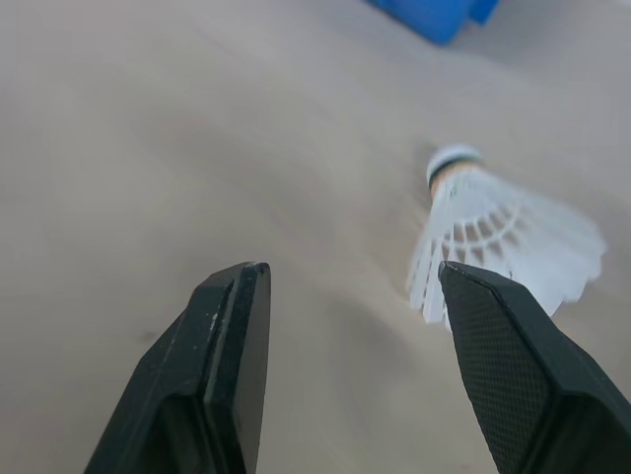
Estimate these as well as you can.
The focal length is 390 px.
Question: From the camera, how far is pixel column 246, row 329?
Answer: Approximately 6.7 cm.

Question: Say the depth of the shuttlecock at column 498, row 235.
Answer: 18.9 cm from the camera.

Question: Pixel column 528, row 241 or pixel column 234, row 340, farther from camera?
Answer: Pixel column 528, row 241 is deeper.

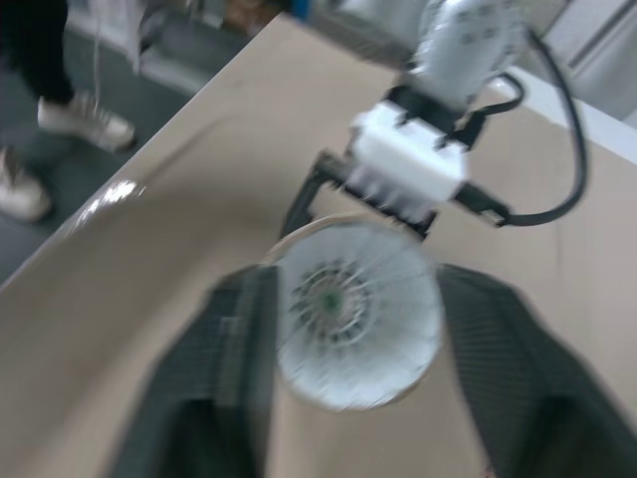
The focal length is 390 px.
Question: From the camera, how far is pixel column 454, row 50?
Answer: Approximately 17.8 cm.

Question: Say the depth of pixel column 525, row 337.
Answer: 6.7 cm from the camera.

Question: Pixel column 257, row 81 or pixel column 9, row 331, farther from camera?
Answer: Pixel column 257, row 81 is deeper.

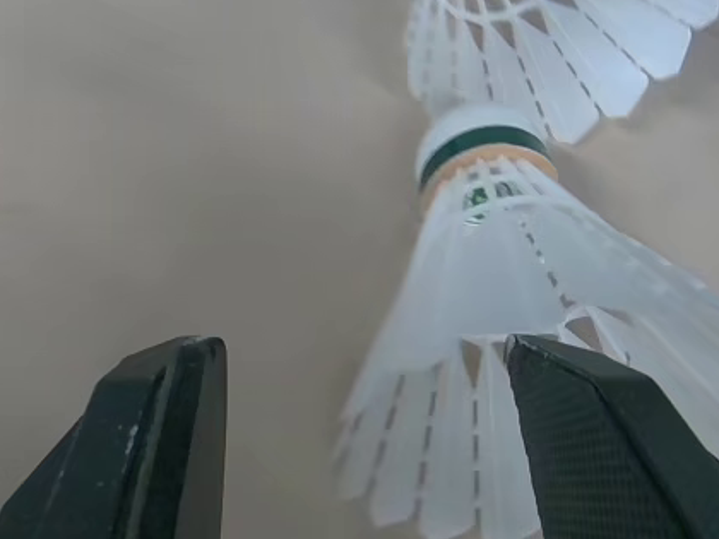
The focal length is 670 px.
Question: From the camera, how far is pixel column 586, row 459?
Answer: Approximately 7.7 cm.

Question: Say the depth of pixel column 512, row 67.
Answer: 19.1 cm from the camera.

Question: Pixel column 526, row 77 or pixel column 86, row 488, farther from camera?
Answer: Pixel column 526, row 77 is deeper.

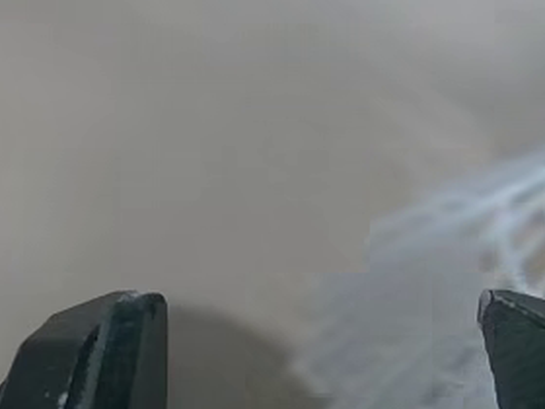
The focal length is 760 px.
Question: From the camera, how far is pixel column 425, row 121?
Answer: Approximately 14.4 cm.

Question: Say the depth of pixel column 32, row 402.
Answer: 6.6 cm from the camera.

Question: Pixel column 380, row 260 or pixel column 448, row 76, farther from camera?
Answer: Pixel column 448, row 76 is deeper.

